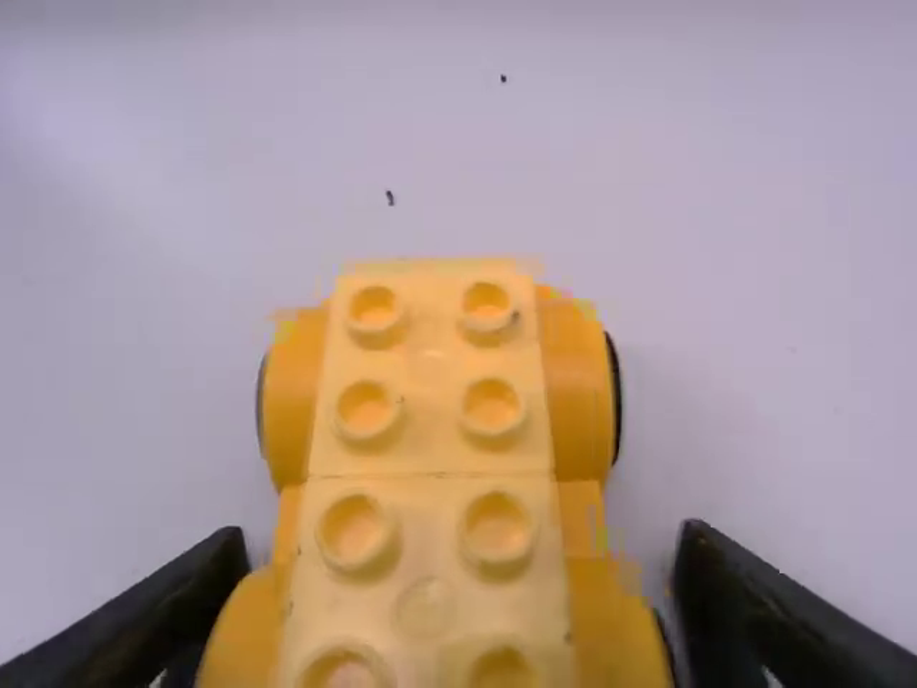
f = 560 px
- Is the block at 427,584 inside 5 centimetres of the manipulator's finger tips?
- Yes
